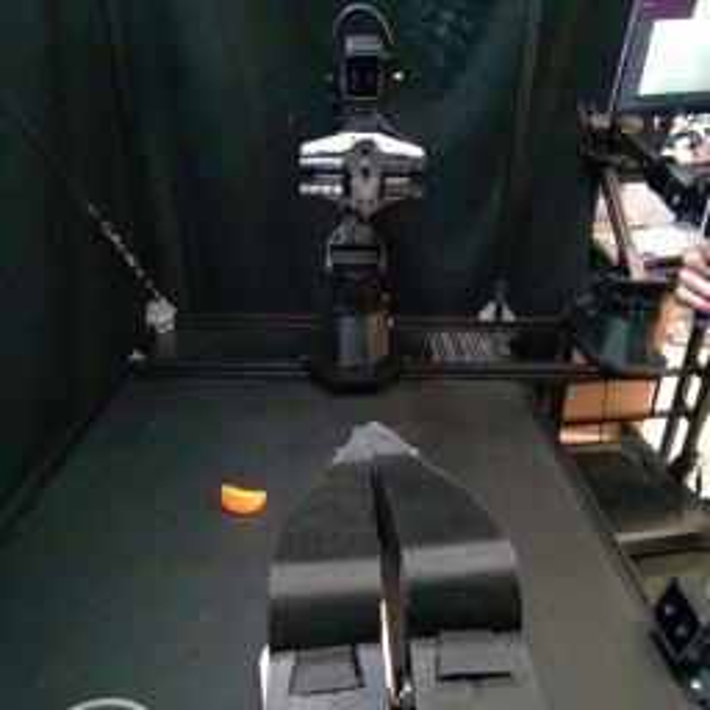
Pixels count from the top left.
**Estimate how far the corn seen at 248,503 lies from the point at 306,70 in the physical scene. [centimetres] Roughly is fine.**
72 cm

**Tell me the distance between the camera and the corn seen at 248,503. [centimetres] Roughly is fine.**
63 cm

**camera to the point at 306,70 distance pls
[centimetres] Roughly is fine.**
97 cm

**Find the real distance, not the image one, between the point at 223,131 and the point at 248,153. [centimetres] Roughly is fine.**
7 cm

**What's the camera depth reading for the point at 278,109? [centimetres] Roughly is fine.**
100 cm

